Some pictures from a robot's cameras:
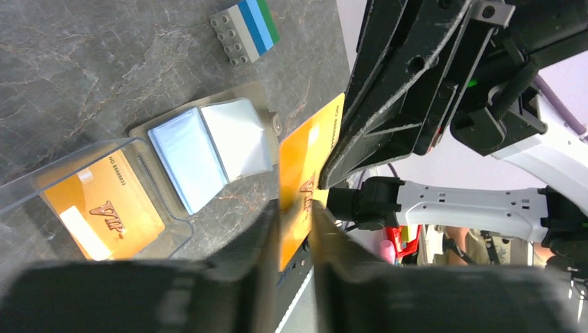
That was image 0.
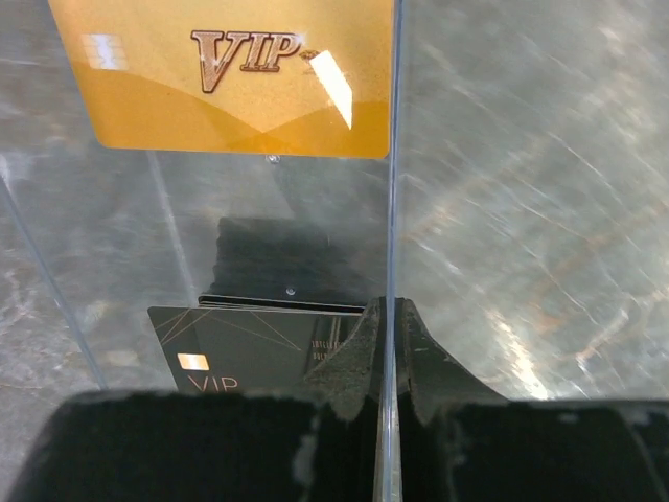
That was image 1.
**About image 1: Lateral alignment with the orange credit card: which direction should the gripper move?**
left

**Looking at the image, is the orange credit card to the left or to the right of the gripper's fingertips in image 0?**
left

